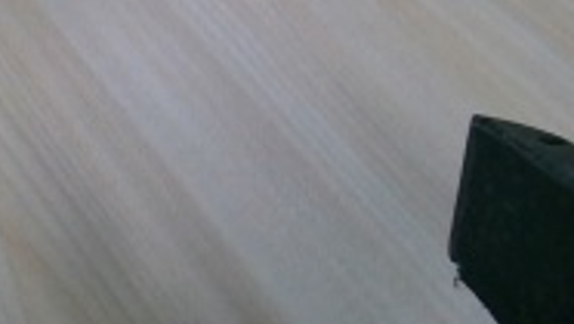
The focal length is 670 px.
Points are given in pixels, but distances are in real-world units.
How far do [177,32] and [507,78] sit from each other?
86mm

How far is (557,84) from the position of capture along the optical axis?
0.189 metres

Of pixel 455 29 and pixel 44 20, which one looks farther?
pixel 455 29

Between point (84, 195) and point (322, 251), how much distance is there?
5.6 cm

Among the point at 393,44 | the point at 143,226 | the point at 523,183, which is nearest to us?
the point at 523,183

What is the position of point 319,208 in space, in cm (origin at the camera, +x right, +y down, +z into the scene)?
(0.7, 1.1, 16.3)

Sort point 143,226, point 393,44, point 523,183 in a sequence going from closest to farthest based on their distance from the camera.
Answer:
1. point 523,183
2. point 143,226
3. point 393,44

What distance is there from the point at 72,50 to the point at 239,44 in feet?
0.142

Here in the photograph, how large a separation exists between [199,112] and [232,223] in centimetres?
2.9

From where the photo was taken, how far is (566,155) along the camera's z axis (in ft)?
0.298

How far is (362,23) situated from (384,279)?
6.7 cm

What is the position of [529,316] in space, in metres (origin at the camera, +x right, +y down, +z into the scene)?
(0.029, 0.019, 0.092)

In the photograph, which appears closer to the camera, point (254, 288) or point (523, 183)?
point (523, 183)

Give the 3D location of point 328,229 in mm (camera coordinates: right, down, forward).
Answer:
(9, 15, 162)

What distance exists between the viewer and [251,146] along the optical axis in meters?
0.165

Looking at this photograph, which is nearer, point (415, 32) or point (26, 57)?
point (26, 57)

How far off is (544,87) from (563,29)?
2.0 cm

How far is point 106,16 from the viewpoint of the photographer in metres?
0.169

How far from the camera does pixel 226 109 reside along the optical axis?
16.7 centimetres

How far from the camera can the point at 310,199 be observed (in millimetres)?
164

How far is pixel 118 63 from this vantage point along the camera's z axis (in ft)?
0.543

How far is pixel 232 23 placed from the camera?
17.7 cm

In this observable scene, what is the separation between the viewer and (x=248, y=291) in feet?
0.501
